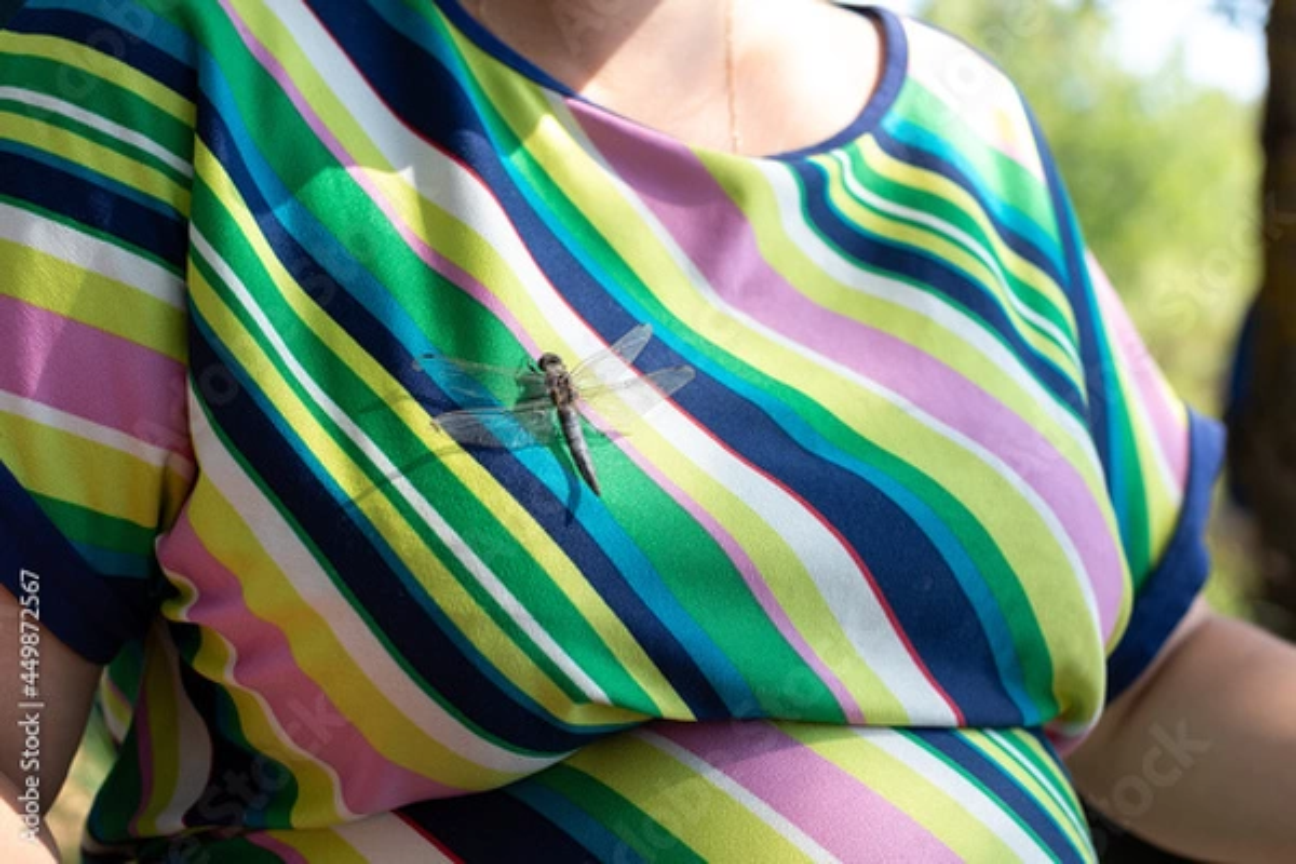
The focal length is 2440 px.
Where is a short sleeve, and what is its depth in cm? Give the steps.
Pixel: (1139, 461)
Edges: (1044, 154), (1156, 655)
Apparent size = √((1156 - 1044)² + (655 - 154)²) = 513 px
Real size ≈ 20.0 cm
Depth = focal length × real size / apparent size = 2440 × 20.0 / 513 = 95.1 cm
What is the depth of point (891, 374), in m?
0.86
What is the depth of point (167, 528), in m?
0.77
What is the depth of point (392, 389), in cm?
77.2
